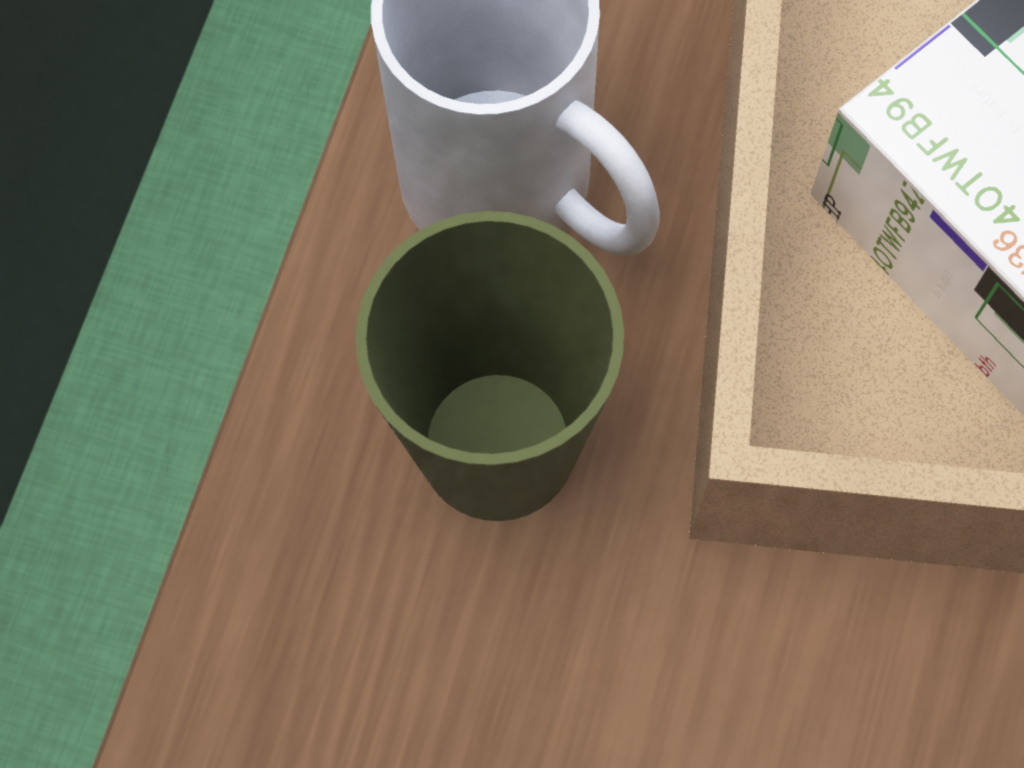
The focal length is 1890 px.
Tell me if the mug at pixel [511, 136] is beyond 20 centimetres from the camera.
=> Yes.
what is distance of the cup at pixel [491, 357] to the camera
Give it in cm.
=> 61.2 centimetres.
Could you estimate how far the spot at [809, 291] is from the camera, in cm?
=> 63.4 centimetres.
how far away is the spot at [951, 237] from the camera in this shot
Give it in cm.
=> 57.6 centimetres.
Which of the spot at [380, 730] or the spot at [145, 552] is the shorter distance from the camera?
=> The spot at [380, 730].
